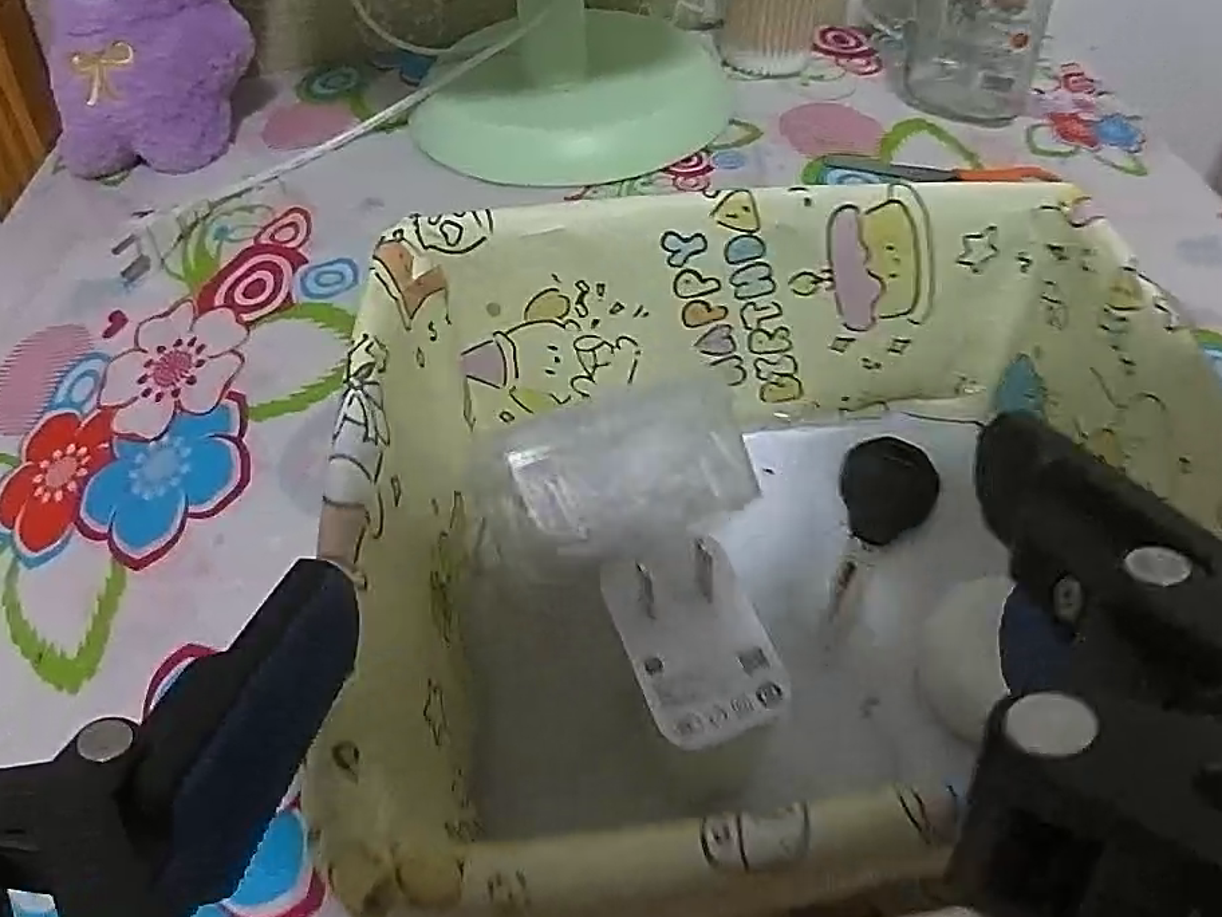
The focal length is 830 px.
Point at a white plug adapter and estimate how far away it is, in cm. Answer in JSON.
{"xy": [701, 644], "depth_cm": 15.7}
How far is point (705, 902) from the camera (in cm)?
9.4
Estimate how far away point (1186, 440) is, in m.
0.169
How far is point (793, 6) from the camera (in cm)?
43.8
